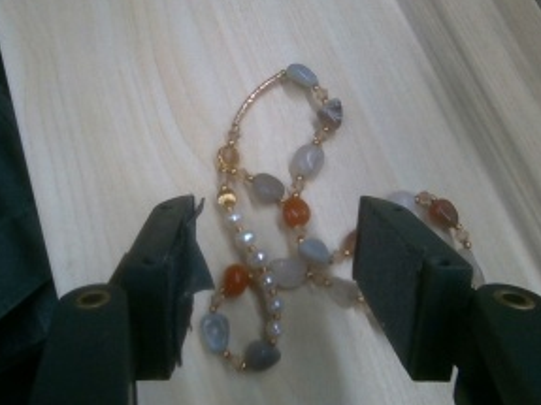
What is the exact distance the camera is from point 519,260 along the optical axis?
0.134 m

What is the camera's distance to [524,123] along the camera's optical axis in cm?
14.7

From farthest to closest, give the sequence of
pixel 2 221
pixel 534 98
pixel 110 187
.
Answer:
pixel 2 221 > pixel 534 98 > pixel 110 187

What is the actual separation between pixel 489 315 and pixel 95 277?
0.327 feet

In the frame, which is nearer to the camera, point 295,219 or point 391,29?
point 295,219

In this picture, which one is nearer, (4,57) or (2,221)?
(4,57)

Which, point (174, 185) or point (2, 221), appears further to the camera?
point (2, 221)

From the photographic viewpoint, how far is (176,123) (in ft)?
0.433

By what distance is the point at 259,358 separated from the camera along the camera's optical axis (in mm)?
115

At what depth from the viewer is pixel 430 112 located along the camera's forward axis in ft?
0.471

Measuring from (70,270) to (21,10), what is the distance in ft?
0.313

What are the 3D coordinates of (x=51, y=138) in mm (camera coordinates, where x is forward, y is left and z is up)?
(126, 71, 21)

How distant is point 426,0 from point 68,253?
0.153 m

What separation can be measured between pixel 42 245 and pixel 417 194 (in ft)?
0.548

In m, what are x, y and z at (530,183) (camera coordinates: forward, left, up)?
(0.141, -0.085, 0.006)

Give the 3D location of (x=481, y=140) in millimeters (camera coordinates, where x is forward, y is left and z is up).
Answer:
(143, -71, 21)

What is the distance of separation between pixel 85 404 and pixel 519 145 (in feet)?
0.491

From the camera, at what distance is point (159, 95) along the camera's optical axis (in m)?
0.134

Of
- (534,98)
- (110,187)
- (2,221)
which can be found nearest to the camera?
(110,187)

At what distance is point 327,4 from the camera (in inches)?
5.93

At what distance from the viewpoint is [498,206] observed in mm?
138

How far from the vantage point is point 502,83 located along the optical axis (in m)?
0.150

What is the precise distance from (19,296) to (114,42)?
0.386 feet
